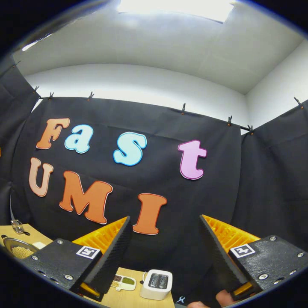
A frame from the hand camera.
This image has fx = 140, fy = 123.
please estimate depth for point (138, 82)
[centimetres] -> The camera is 170.9 cm from point (138, 82).
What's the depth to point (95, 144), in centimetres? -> 81.5 cm.
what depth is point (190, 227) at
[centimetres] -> Estimated at 66.2 cm.
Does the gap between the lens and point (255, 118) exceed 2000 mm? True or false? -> False
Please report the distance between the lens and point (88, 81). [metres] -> Maybe 1.683 m.
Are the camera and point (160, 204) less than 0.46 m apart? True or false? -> False
